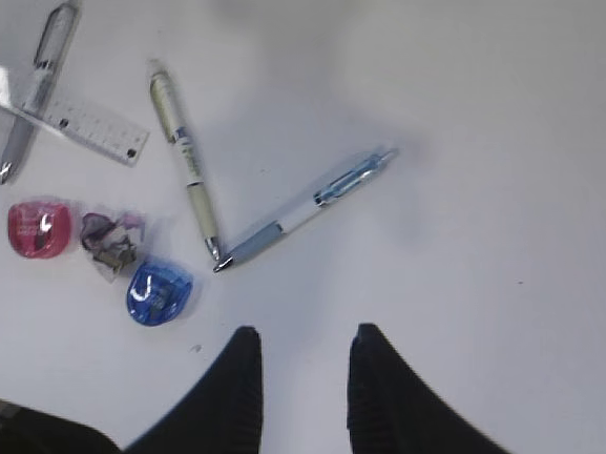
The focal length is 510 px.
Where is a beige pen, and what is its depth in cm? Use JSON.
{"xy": [163, 95], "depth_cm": 36.1}
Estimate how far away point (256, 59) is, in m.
0.37
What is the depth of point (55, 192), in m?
0.37
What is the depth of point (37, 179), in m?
0.37
